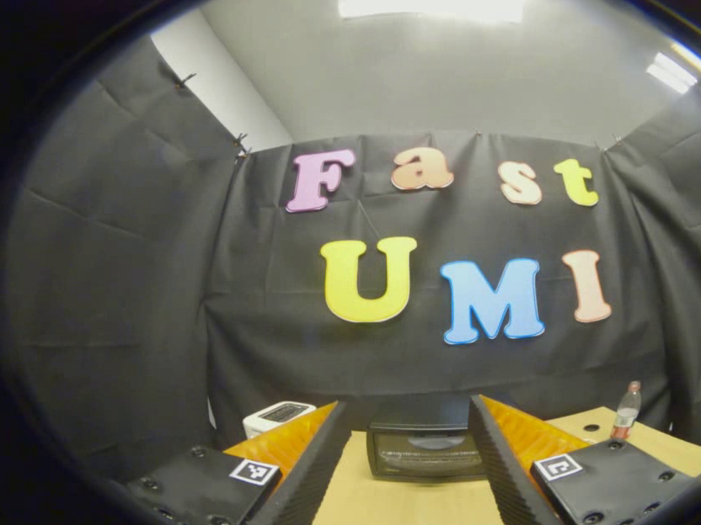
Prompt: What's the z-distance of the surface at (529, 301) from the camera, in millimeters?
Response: Around 782 millimeters.

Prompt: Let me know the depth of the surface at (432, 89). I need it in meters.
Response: Around 2.013 meters.

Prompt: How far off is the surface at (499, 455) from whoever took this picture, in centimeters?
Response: Around 6.6 centimeters.

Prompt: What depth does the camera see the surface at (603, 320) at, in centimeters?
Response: Around 65.1 centimeters.

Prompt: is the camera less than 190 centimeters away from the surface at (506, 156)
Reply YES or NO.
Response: YES.

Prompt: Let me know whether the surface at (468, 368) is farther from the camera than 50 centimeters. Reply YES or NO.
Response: YES.

